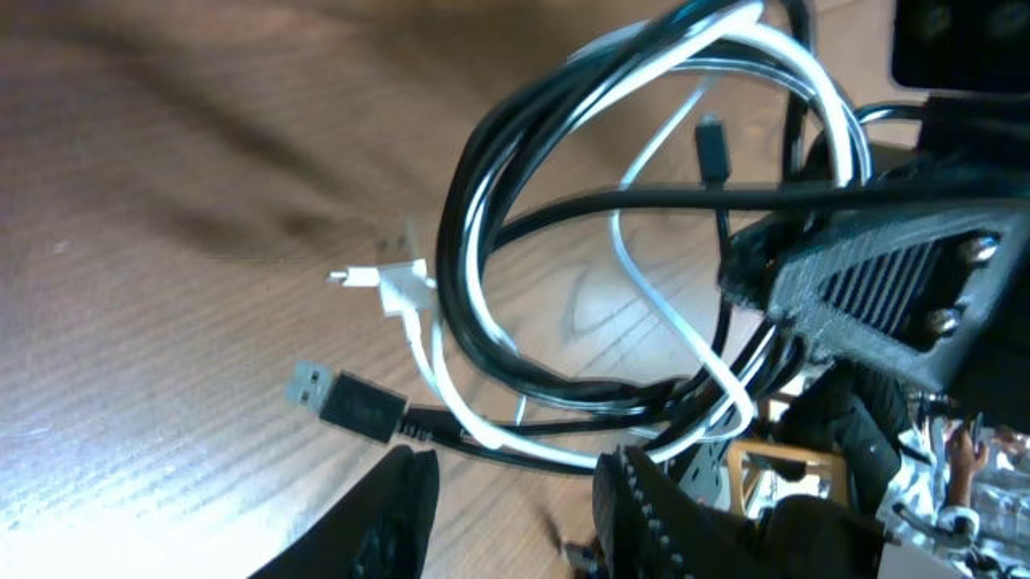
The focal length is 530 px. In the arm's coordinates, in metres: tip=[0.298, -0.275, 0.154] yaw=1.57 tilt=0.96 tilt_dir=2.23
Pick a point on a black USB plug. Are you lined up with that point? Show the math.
Black USB plug: at (348, 399)
Spot straight below the gripper: (205, 392)
Offset right in the image ~ 0.004 m
Offset up in the image ~ 0.007 m
Image right, in the arm's axes = (cos(yaw), sin(yaw)) = (cos(1.57), sin(1.57)) = (0.001, 1.000)
Image up, in the arm's axes = (-sin(yaw), cos(yaw)) = (-1.000, 0.001)
Move = offset right * image right + offset up * image up = 0.004 * (0.001, 1.000) + 0.007 * (-1.000, 0.001) = (-0.007, 0.004) m
Goal = tip + move = (0.298, -0.275) + (-0.007, 0.004) = (0.291, -0.271) m
Length of the move = sqrt((-0.007)**2 + 0.004**2) = 0.008 m
Lined up (within 0.02 m)? 0.008 < 0.02, so yes
